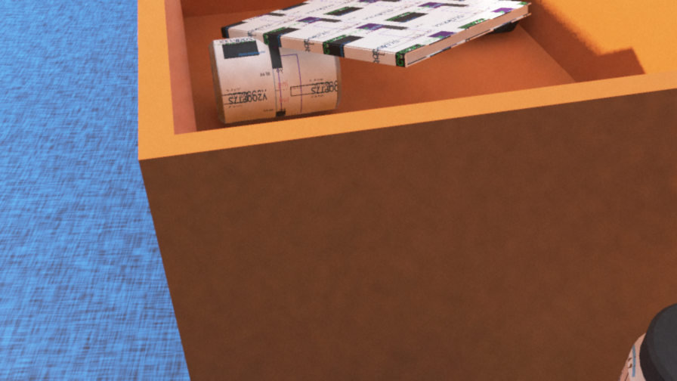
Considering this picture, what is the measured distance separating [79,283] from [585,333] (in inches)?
13.14

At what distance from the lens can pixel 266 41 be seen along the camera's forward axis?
586mm

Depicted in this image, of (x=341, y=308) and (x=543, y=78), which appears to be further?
(x=543, y=78)

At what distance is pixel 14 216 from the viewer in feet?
1.742

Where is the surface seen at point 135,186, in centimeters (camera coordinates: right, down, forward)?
(-16.7, -0.3, 56.0)

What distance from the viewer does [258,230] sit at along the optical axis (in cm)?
24.7

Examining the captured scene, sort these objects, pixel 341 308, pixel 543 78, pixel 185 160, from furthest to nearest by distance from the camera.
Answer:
pixel 543 78, pixel 341 308, pixel 185 160

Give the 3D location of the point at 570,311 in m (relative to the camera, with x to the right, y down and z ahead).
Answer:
(0.110, 0.057, 0.323)

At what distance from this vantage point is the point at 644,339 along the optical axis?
275 mm

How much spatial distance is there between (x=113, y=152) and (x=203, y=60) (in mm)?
170

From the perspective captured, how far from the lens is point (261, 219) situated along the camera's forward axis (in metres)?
0.244

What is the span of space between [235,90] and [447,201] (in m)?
0.356

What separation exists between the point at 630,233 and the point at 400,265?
10.5cm

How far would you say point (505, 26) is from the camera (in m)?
0.743

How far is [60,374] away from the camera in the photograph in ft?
1.367

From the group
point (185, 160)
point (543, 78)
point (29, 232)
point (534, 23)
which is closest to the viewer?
point (185, 160)

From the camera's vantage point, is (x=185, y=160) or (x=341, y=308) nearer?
(x=185, y=160)

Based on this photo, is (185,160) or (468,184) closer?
(185,160)

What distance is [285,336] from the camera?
287mm

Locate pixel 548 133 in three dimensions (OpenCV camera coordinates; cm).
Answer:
(7.7, -2.1, 25.0)

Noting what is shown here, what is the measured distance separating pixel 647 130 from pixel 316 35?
0.341m

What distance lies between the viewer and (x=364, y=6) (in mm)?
633

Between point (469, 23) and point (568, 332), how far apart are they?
27.8cm
